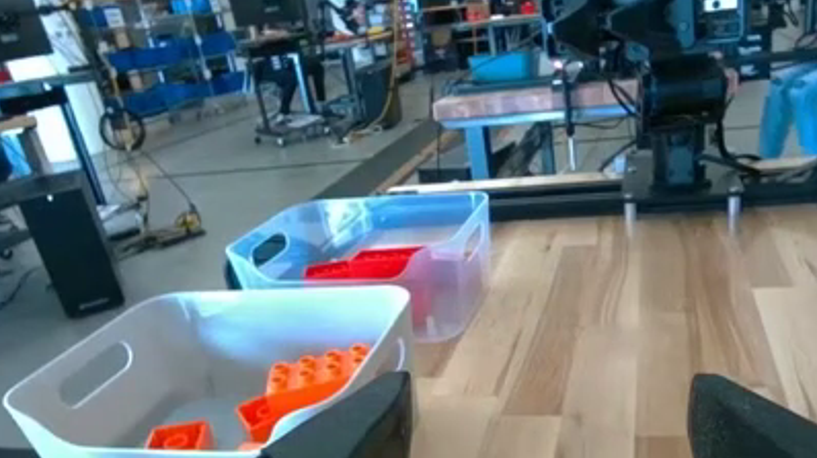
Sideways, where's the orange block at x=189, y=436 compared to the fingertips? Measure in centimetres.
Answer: 19.9 cm to the left
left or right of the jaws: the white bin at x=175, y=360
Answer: Left
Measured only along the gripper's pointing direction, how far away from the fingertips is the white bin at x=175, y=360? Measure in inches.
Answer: 12.5 in
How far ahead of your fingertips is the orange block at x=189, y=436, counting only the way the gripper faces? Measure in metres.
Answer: 0.248 m
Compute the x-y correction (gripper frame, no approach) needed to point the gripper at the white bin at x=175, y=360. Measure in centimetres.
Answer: 23.7 cm to the left and 14.5 cm down
